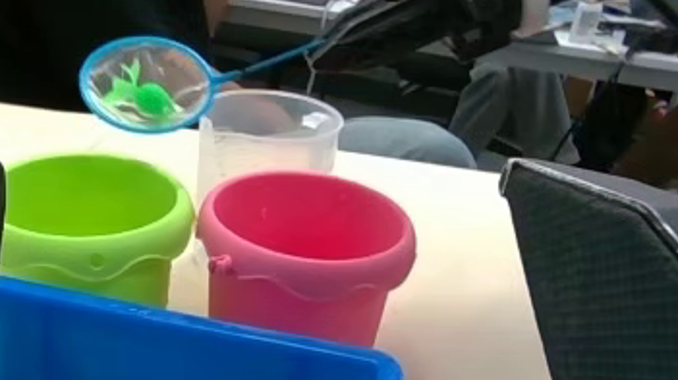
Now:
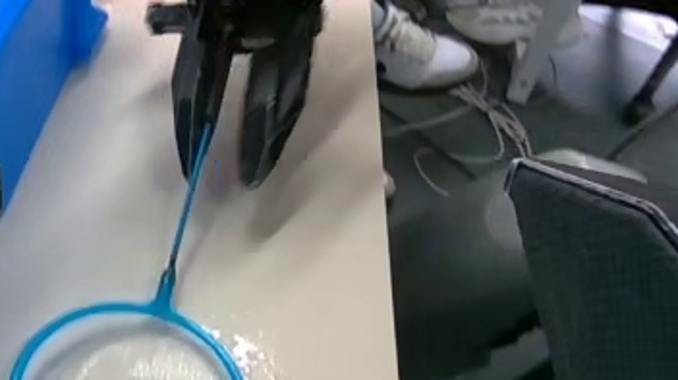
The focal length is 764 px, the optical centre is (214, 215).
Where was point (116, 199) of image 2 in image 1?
out of view
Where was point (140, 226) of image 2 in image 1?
out of view
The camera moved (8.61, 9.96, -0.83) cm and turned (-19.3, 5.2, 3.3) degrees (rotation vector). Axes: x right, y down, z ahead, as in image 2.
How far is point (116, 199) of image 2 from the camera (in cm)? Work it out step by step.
Match in image 1: out of view, so can't triangulate
Depth ≈ 30.2 cm
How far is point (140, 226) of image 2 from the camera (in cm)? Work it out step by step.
Match in image 1: out of view, so can't triangulate
Depth ≈ 29.4 cm
